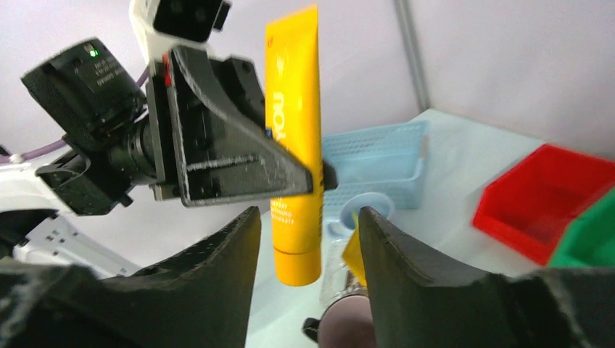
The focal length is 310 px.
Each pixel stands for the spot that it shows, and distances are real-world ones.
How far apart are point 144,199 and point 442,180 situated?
670mm

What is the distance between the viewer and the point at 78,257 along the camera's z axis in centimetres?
43.6

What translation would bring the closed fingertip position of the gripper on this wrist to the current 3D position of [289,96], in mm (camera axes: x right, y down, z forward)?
(-10, -57, 8)

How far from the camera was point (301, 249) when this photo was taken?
0.562 feet

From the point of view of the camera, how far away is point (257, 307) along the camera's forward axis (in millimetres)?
575

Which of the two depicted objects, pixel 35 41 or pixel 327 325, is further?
pixel 35 41

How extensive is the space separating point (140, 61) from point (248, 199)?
59.1 centimetres

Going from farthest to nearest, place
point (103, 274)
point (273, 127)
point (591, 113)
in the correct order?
point (591, 113)
point (103, 274)
point (273, 127)

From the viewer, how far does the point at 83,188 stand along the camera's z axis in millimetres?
264

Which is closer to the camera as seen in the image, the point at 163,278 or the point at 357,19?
the point at 163,278

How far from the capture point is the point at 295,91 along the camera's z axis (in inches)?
6.13

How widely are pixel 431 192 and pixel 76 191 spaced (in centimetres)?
57.6

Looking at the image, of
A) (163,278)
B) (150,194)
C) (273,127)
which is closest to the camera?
(163,278)

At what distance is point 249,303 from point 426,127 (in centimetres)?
65.2

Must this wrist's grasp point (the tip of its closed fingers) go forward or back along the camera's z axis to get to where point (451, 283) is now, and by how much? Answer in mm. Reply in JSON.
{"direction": "back", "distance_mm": 93}

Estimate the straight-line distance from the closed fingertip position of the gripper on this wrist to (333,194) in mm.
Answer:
530

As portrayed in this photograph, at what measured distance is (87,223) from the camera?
70.3 centimetres

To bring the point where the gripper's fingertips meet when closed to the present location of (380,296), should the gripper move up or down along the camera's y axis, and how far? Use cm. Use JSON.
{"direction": "down", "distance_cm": 2.4}

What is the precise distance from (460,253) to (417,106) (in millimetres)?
562

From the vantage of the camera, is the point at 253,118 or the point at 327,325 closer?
the point at 253,118

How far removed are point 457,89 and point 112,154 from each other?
78.4 centimetres

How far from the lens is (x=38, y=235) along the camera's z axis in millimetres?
417

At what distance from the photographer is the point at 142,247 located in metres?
0.77

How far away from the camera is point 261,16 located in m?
0.69

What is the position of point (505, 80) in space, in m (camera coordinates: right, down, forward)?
(0.412, -0.200, 0.652)

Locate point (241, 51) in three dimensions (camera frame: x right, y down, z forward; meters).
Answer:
(-0.155, -0.278, 0.700)

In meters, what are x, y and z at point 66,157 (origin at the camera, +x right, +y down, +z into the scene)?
(-0.217, -0.016, 0.274)
